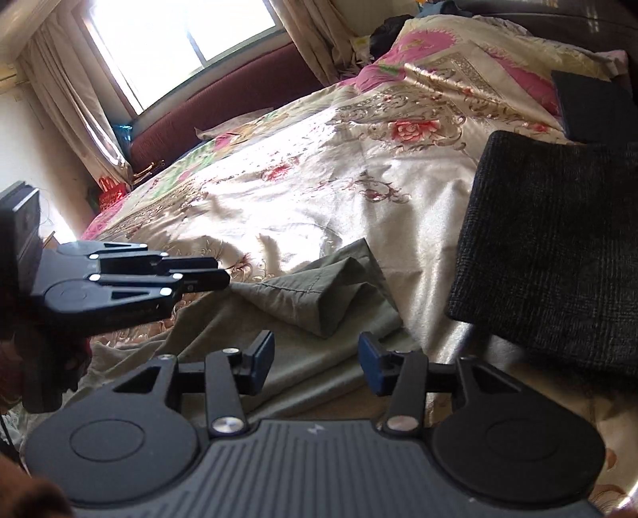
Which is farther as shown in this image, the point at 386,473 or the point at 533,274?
the point at 533,274

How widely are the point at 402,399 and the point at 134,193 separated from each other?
1.490 m

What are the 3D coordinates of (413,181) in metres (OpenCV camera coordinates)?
(0.124, -0.106, 0.348)

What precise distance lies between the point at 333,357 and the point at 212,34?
2.495 metres

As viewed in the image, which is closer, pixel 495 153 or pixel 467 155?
pixel 495 153

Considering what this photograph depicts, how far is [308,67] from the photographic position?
1.686 m

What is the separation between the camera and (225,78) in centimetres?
173.5

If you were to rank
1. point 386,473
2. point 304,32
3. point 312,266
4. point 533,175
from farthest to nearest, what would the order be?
point 304,32, point 312,266, point 533,175, point 386,473

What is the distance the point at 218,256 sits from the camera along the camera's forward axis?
1.307 ft

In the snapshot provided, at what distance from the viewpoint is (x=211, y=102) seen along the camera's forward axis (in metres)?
1.804

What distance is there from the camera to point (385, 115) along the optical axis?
1.692 feet

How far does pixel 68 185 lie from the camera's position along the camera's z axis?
186.2 cm

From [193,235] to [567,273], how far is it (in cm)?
52.2

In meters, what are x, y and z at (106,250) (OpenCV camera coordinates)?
(-0.172, -0.013, 0.203)

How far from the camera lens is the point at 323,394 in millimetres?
182

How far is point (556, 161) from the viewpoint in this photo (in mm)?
173

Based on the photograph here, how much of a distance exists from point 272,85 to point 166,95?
0.894 metres

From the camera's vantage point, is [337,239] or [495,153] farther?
[337,239]

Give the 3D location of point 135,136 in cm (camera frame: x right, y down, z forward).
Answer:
(-147.6, -107.7, 197.0)

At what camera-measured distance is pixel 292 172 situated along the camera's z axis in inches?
20.70

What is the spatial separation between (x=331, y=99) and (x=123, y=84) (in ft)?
6.986

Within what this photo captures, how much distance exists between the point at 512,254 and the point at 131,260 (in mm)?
278

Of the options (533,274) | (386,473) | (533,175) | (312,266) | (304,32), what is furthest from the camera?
(304,32)
